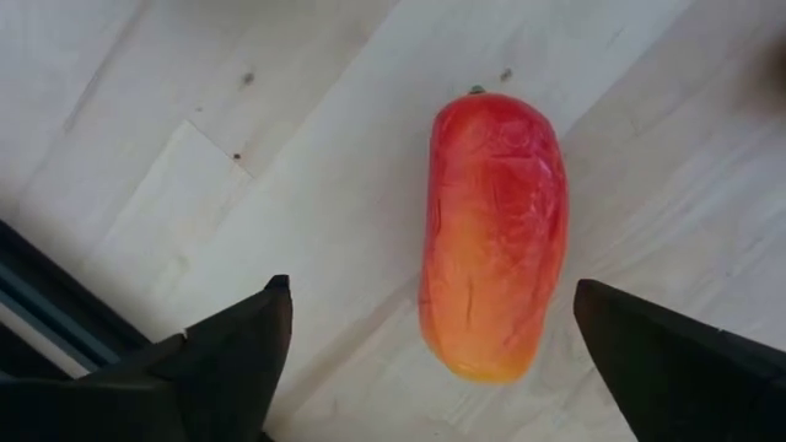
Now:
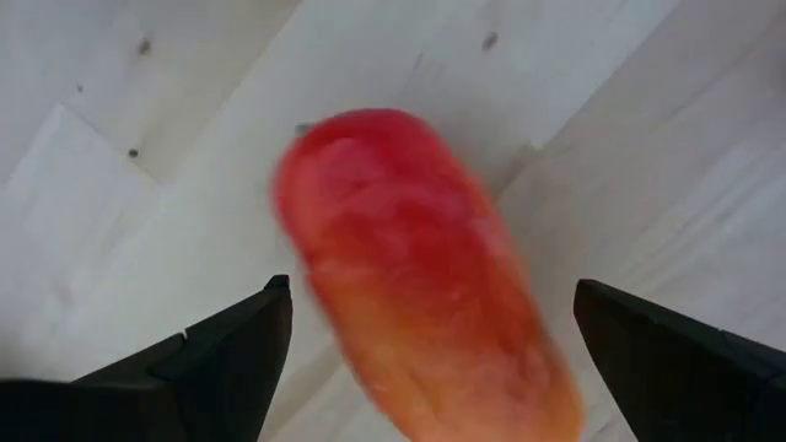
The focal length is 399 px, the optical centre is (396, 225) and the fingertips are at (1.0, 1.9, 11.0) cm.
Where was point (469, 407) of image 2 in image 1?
[487, 326]
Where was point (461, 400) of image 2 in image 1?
[485, 319]
